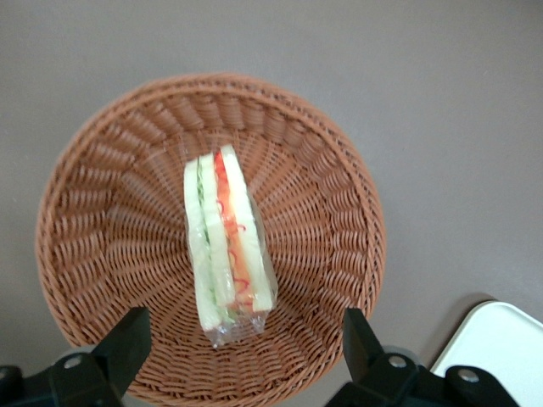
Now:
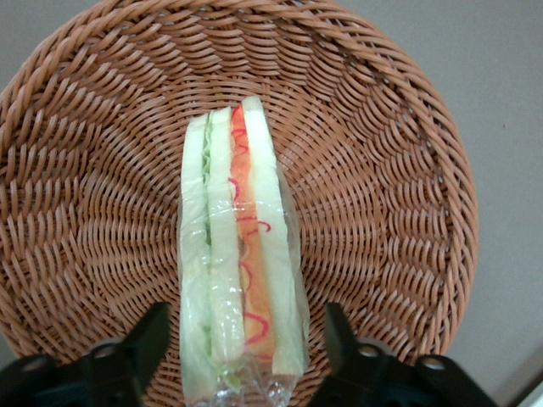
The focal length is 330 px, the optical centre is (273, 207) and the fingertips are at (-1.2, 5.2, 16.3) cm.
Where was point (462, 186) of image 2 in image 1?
[370, 193]
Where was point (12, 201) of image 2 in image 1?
[63, 231]
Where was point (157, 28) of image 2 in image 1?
[160, 107]
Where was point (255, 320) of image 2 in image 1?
[240, 282]
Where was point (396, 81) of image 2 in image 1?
[318, 130]
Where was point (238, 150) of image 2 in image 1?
[221, 182]
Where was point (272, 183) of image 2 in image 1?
[245, 201]
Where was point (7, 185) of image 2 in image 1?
[60, 219]
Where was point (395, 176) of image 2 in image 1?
[330, 190]
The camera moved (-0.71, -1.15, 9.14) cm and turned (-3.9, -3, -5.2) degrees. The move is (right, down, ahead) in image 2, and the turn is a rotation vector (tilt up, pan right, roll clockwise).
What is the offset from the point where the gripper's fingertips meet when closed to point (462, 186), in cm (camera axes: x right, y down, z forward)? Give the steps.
In image 1: (370, 193)
Lens distortion: small
Corrected for the turn = (370, 193) rotated by (3.9, 3, 5.2) degrees = (391, 180)
Parallax in x = 391 - 462 = -71 px
Pixels from centre = 391 - 273 = 118 px
Depth = (focal length × move right - pixels from centre × move ahead) / parallax = (330 × (-0.71) - 118 × 9.14) / (-71) = (-234.3 - 1078.52) / (-71) = -1312.82 / (-71) = 18.5 cm
Right of the camera = (x - centre x) × depth / focal length = (462 - 273) × 18.5 / 330 = 10.6 cm
Down from the camera = (y - centre y) × depth / focal length = (186 - 207) × 18.5 / 330 = -1.2 cm
From the fingertips = (right, down, depth) - fingertips = (10.6, -1.2, 18.5) - (-1.2, 5.2, 16.3) = (11.8, -6.4, 2.2) cm
Between the fingers? no
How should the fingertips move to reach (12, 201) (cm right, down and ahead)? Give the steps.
In image 1: (63, 231)
Lens distortion: small
Corrected for the turn = (63, 231) rotated by (3.9, 3, 5.2) degrees = (86, 190)
Parallax in x = 86 - 12 = 74 px
Pixels from centre = 86 - 273 = -187 px
Depth = (focal length × move right - pixels from centre × move ahead) / parallax = (330 × (-0.71) - (-187) × 9.14) / 74 = (-234.3 - (-1709.18)) / 74 = 1474.88 / 74 = 19.9 cm
Right of the camera ≈ -15.9 cm
Down from the camera ≈ -0.4 cm
From the fingertips = (right, down, depth) - fingertips = (-15.9, -0.4, 19.9) - (-1.2, 5.2, 16.3) = (-14.7, -5.6, 3.6) cm
Between the fingers? no
